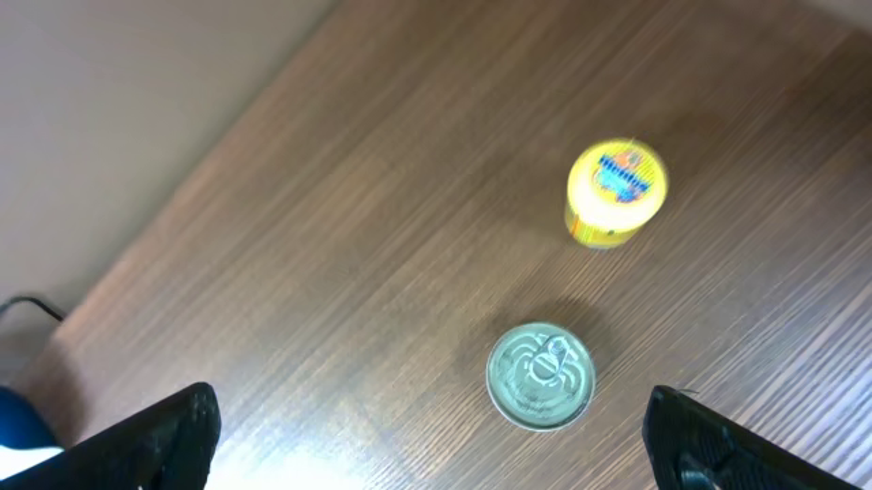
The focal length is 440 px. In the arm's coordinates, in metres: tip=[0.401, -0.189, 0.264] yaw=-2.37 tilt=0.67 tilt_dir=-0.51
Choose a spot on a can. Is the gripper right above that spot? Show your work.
Can: pixel (619, 183)
Where the gripper would land: (507, 358)
Gap right in the picture ≈ 0.074 m
Gap up in the picture ≈ 0.104 m
Picture right, in the arm's axes = (cos(yaw), sin(yaw)) = (cos(-2.37), sin(-2.37)) = (-0.717, -0.697)
Picture up, in the arm's axes = (-sin(yaw), cos(yaw)) = (0.697, -0.717)
Move = gap right × picture right + gap up × picture up = 0.074 × (-0.717, -0.697) + 0.104 × (0.697, -0.717) = (0.019, -0.126) m
Target = tip + move = (0.401, -0.189) + (0.019, -0.126) = (0.420, -0.315) m
Distance to move = √(0.019² + (-0.126)²) = 0.127 m
Lined up (within 0.02 m)? 0.127 ≥ 0.02, so no
